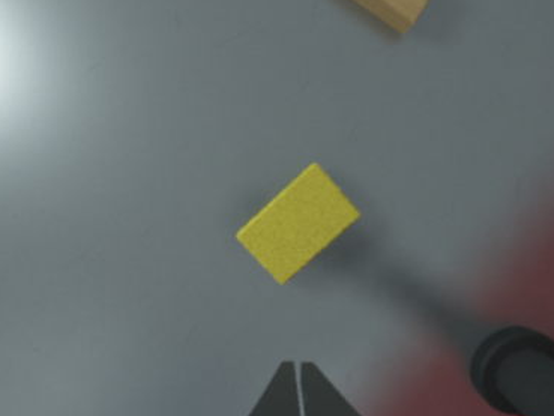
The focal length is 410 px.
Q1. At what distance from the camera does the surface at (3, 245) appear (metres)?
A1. It's about 0.385 m away.

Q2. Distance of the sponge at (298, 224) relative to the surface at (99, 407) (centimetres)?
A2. It comes to 28.1 cm.

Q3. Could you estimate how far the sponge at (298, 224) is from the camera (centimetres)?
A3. It's 36.2 cm away.

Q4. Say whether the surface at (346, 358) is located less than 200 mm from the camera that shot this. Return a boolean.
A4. False

